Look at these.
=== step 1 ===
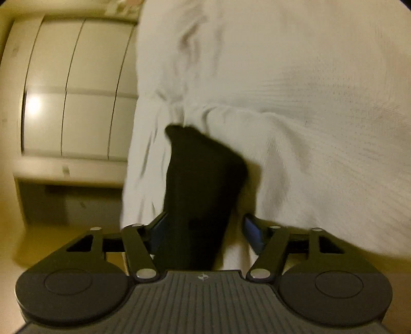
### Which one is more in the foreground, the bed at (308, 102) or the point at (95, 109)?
the bed at (308, 102)

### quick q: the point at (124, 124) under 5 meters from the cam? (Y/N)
Y

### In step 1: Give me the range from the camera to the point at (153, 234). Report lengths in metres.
0.10 meters

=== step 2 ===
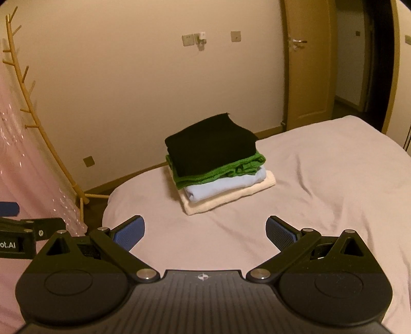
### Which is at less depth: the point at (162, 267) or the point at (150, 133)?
the point at (162, 267)

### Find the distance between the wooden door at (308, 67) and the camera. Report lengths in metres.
1.47 meters

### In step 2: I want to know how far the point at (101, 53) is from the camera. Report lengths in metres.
1.02 meters

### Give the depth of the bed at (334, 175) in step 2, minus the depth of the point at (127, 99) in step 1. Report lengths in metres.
-1.31 meters

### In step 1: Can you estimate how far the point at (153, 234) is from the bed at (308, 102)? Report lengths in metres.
0.13 meters

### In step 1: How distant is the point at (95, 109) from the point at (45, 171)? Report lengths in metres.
1.00 meters

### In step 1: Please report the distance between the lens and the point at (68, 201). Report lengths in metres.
2.96 meters

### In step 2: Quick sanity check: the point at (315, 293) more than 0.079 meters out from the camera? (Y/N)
N

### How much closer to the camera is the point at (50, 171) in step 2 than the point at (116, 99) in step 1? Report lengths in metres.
0.87 meters

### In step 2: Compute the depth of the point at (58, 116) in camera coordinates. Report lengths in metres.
1.13 meters

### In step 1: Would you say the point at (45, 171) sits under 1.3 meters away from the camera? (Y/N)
N

